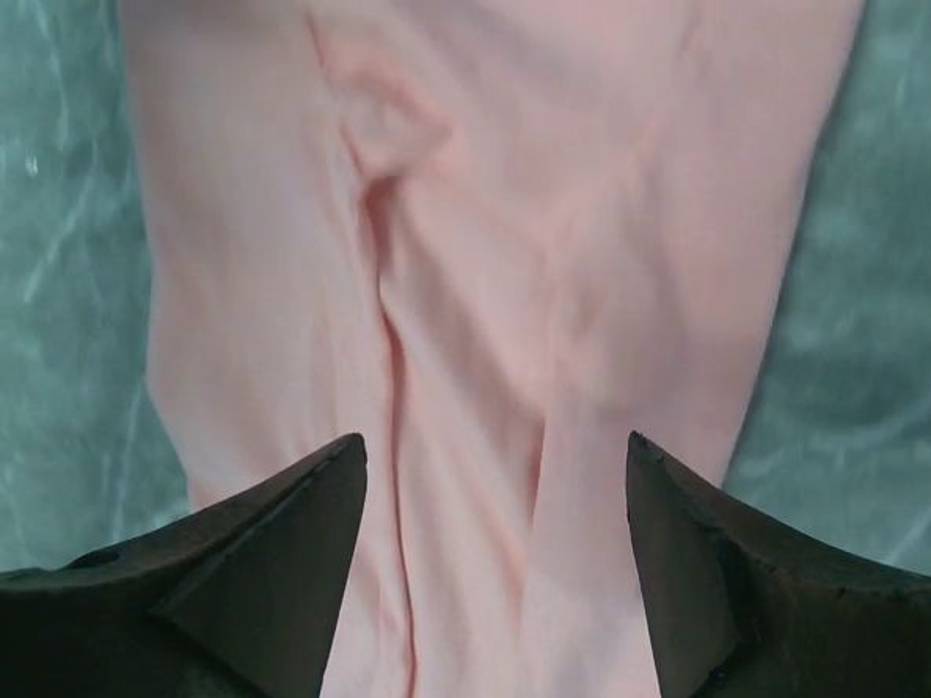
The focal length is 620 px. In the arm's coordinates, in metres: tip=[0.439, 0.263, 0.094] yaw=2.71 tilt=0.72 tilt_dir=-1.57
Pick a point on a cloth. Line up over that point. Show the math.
Cloth: at (476, 234)
Where the gripper would land: (576, 379)
Error right in the image ~ -0.034 m
Error up in the image ~ 0.049 m
Image right, in the arm's axes = (cos(yaw), sin(yaw)) = (cos(2.71), sin(2.71)) = (-0.908, 0.418)
Image up, in the arm's axes = (-sin(yaw), cos(yaw)) = (-0.418, -0.908)
Move = error right * image right + error up * image up = -0.034 * (-0.908, 0.418) + 0.049 * (-0.418, -0.908) = (0.010, -0.059) m
New position = tip + move = (0.439, 0.263) + (0.010, -0.059) = (0.449, 0.204) m
Distance to move = sqrt(0.010**2 + (-0.059)**2) = 0.060 m
Lined up to begin with (within 0.02 m)? 0.060 >= 0.02, so no
